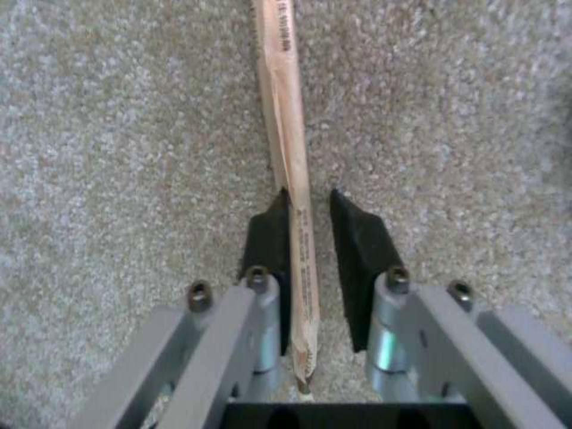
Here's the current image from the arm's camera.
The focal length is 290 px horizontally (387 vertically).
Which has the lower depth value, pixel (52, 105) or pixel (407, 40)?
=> Closer: pixel (407, 40)
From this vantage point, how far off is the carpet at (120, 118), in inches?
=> Roughly 5.3 in.
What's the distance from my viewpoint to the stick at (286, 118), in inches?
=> The depth is 4.7 in.
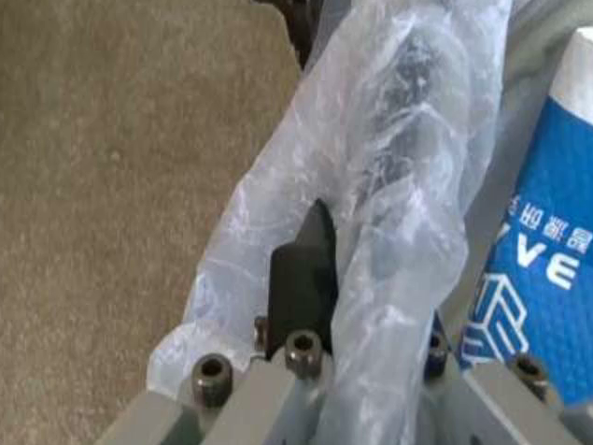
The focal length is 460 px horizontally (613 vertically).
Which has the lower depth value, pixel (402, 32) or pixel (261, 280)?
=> Closer: pixel (402, 32)
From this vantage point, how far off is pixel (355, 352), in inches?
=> Roughly 3.8 in.
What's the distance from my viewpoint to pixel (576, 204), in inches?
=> The depth is 5.4 in.
